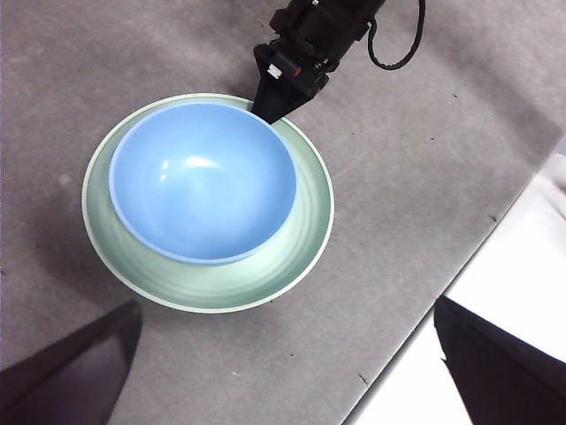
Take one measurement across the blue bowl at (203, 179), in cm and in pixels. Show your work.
Physical size ≈ 13.8 cm
Edges: (110, 183), (295, 183)
Size in the image = 295 − 110 = 185 px
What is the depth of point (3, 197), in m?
0.315
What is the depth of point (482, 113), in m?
0.480
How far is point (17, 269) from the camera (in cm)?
29.5
